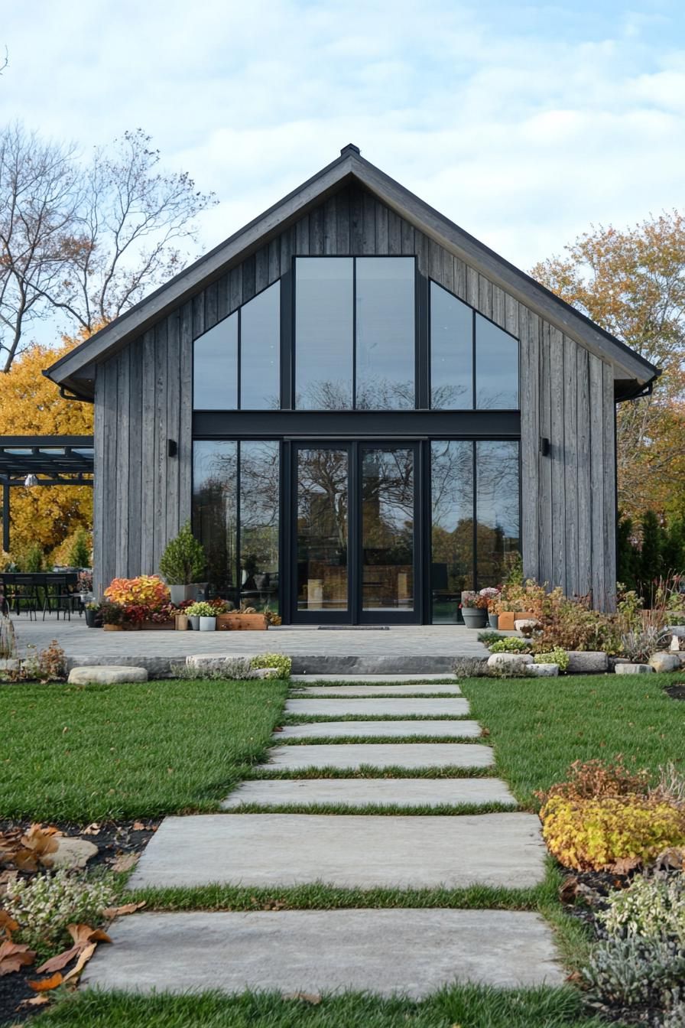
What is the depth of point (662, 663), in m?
9.672
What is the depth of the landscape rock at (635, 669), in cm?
950.8
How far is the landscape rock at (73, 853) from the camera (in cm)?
390.4
